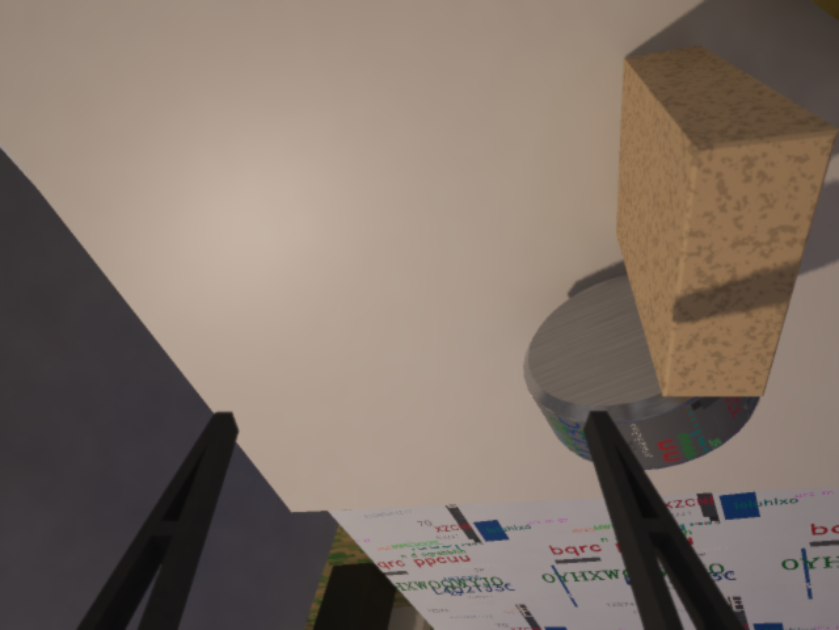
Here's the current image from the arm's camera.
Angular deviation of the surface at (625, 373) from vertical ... 0°
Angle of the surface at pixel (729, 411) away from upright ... 53°
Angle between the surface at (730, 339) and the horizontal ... 0°
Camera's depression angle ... 52°
